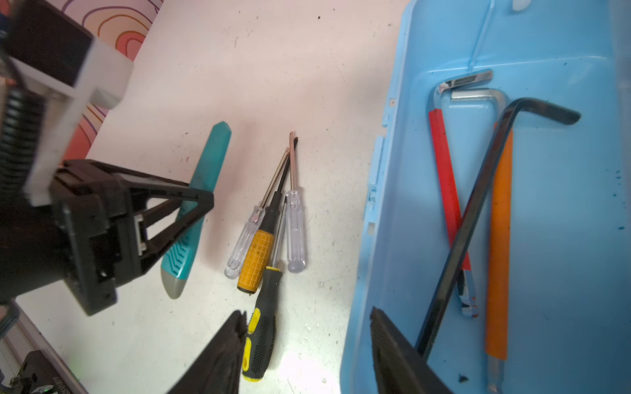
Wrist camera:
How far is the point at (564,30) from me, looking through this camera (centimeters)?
15.8 centimeters.
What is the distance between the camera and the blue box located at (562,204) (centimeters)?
15.2 centimeters.
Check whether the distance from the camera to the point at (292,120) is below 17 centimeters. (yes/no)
No.
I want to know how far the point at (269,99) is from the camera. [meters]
0.294 meters.
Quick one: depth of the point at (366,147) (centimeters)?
22.1 centimeters.
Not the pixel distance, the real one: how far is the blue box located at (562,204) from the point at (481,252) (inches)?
2.3 inches.
